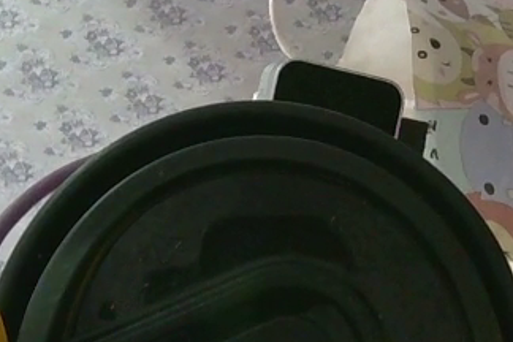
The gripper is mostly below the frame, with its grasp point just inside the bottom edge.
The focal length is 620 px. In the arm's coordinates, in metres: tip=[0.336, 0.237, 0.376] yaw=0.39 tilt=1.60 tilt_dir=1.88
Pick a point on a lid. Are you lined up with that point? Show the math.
Lid: at (257, 290)
Where the gripper would land if lowered straight down: (275, 331)
Error right in the image ~ 0.007 m (measured parallel to the ground, though from here the point appears left of the landing spot)
Error up in the image ~ 0.000 m
Image right, in the arm's axes = (cos(yaw), sin(yaw)) = (cos(0.39), sin(0.39)) = (0.925, 0.380)
Image up, in the arm's axes = (-sin(yaw), cos(yaw)) = (-0.380, 0.925)
Move = error right * image right + error up * image up = 0.007 * (0.925, 0.380) + 0.000 * (-0.380, 0.925) = (0.006, 0.003) m
Goal = tip + move = (0.336, 0.237) + (0.006, 0.003) = (0.342, 0.240) m
Distance to move = sqrt(0.006**2 + 0.003**2) = 0.007 m
Lined up (within 0.02 m)? 0.007 < 0.02, so yes
